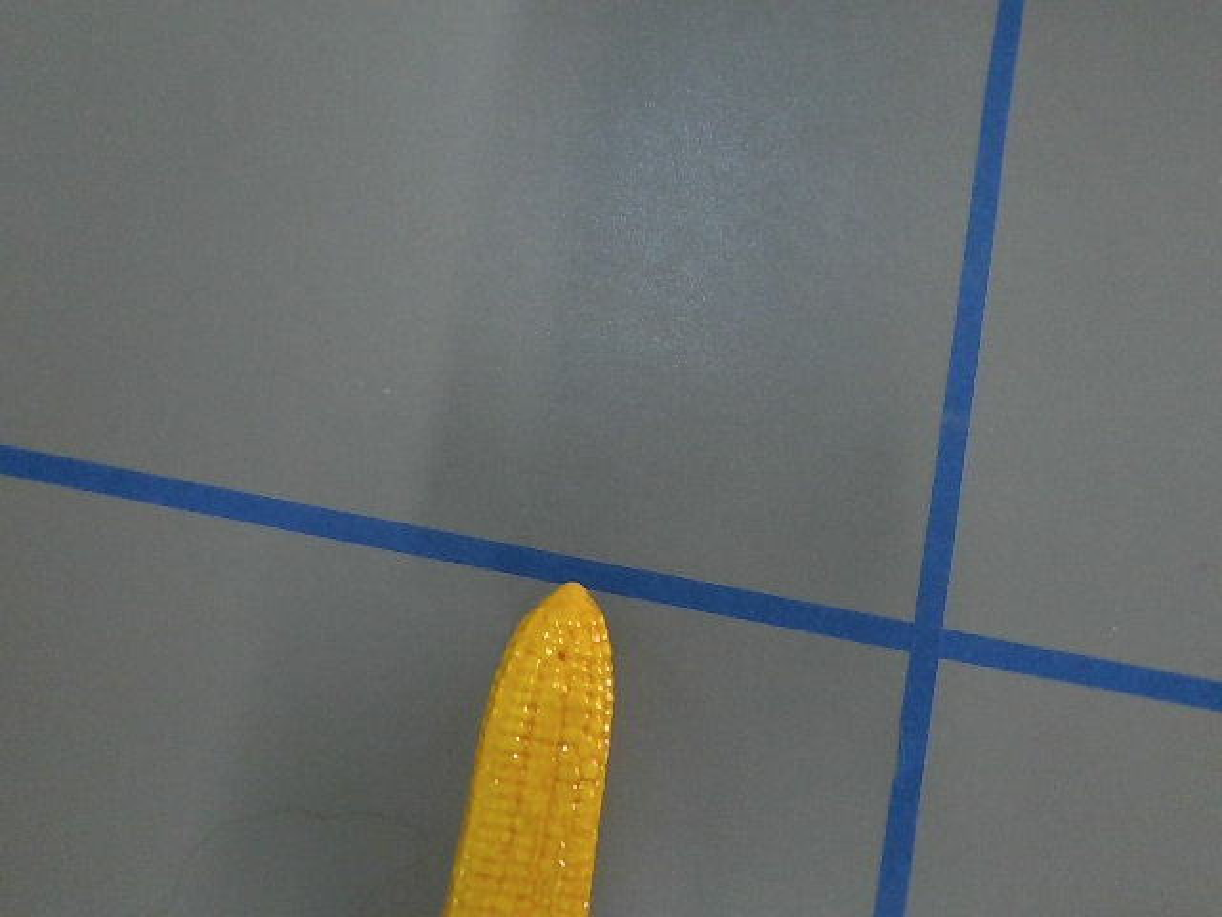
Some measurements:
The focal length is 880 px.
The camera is 30.3 centimeters above the tabletop.
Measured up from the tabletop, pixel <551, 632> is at 3.0 centimeters.
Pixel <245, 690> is 0.0 centimeters above the tabletop.
